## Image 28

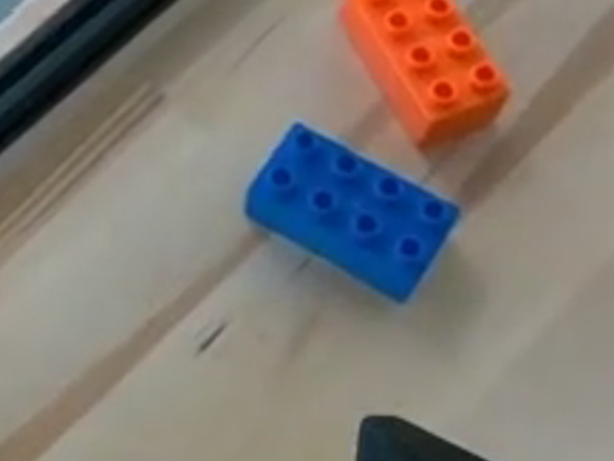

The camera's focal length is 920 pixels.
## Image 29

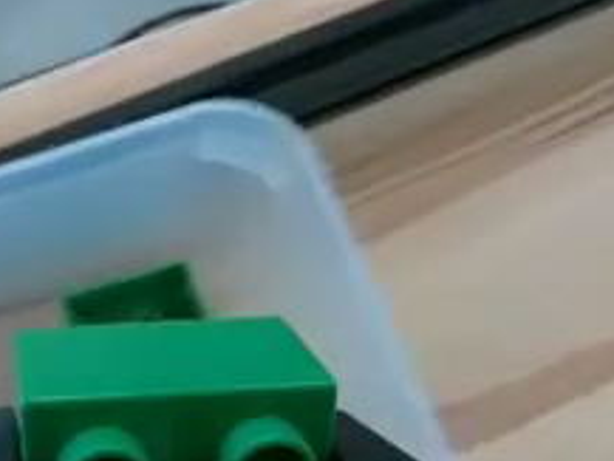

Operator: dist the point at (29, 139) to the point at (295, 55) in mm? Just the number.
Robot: 75
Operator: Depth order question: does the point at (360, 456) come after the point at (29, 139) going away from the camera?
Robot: no
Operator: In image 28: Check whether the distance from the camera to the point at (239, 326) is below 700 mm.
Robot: yes
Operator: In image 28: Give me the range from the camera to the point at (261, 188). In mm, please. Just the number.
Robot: 321
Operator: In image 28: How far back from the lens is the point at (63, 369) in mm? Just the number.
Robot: 303
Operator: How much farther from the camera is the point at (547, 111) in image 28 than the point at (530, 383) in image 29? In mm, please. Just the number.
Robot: 116
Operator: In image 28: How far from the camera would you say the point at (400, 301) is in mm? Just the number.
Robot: 326
